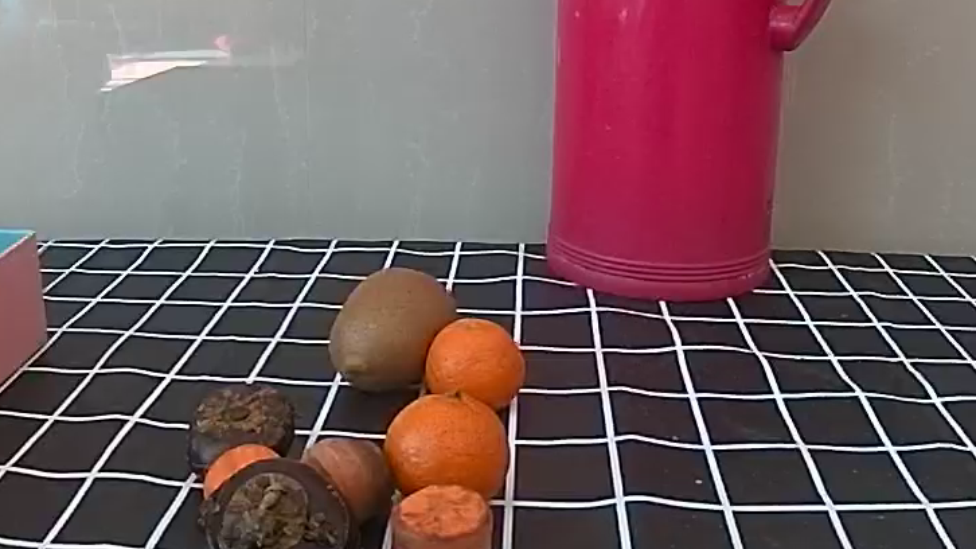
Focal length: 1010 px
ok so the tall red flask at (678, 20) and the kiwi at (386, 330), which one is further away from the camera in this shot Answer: tall red flask
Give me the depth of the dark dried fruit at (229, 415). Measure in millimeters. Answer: 353
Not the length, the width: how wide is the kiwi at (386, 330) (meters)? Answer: 0.041
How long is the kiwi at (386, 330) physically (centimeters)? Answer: 5.7
